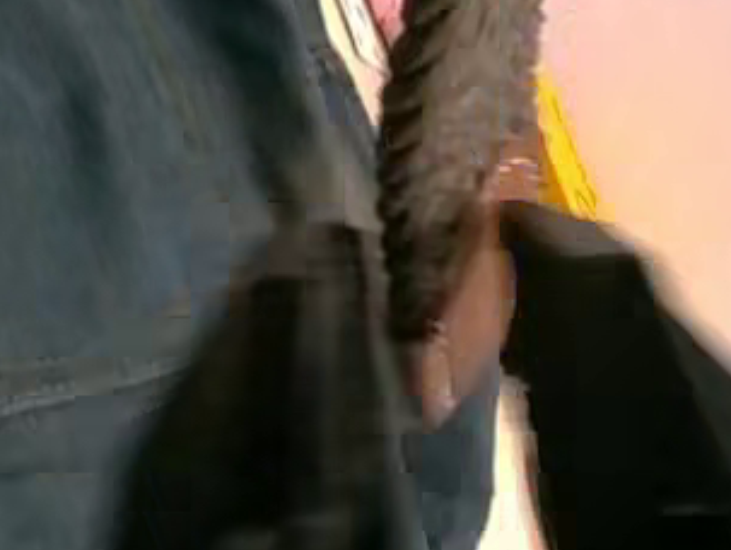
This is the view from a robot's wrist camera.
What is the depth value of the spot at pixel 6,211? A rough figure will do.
~20 centimeters.
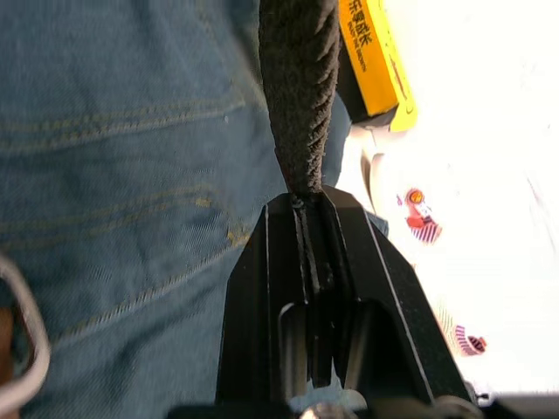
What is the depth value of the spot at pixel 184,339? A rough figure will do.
~15 centimeters.
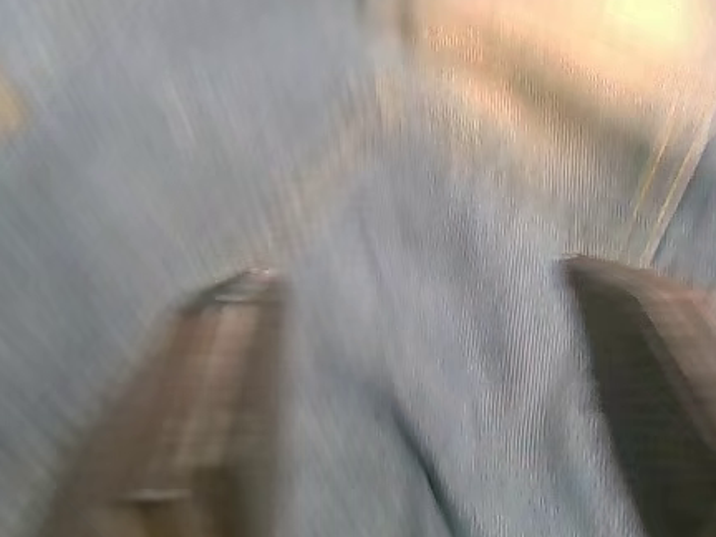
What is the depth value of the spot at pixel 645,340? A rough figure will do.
~7 centimeters.
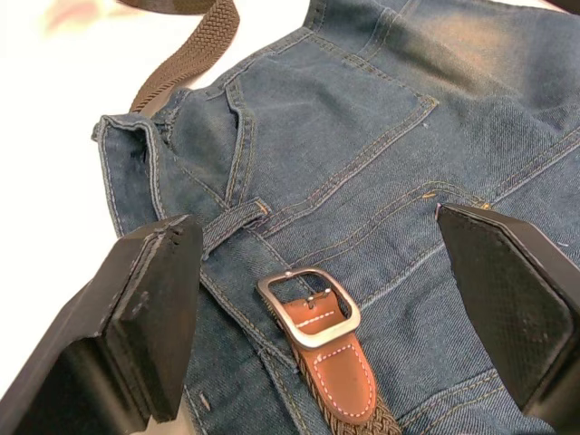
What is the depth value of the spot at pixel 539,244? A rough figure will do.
~7 centimeters.
